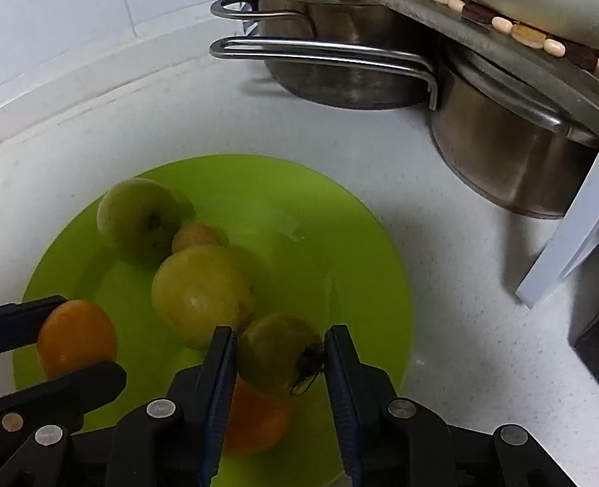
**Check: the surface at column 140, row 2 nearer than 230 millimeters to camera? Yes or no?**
No.

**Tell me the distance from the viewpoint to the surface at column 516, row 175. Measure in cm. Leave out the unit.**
21.1

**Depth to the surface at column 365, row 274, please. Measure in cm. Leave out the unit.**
19.1

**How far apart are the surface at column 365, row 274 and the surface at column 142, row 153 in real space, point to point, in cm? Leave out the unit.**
21.2

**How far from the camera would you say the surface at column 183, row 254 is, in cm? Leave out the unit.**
16.3

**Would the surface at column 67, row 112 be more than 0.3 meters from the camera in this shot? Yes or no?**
Yes.

